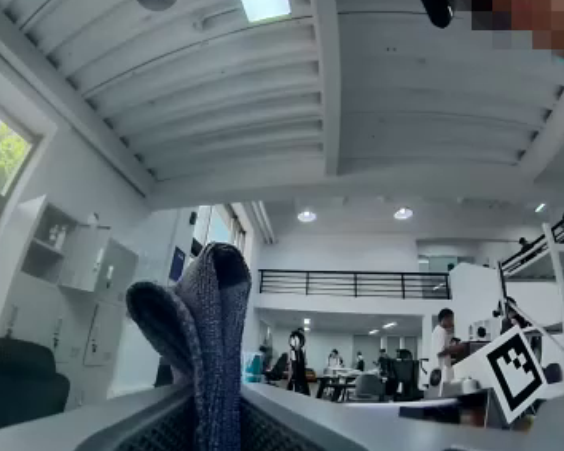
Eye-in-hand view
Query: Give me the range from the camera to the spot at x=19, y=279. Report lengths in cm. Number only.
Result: 74.0
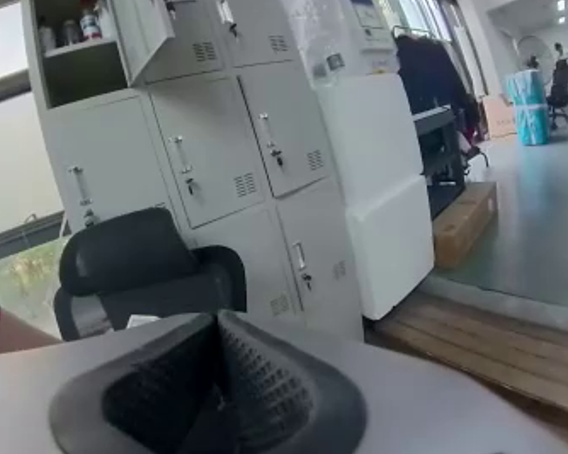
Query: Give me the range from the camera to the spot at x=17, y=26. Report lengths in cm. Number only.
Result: 70.0
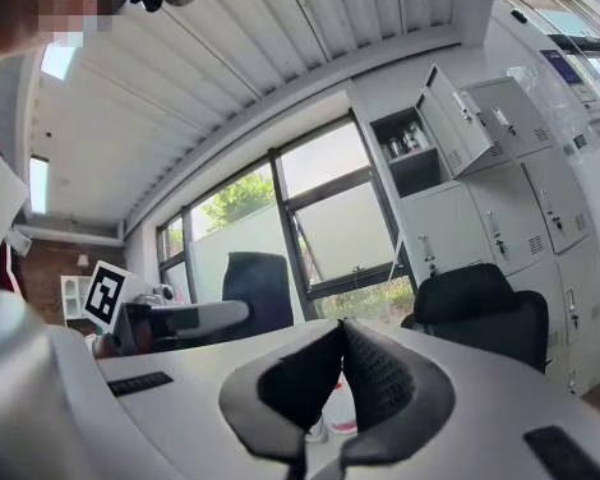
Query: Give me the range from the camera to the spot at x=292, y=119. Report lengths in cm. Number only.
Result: 165.5
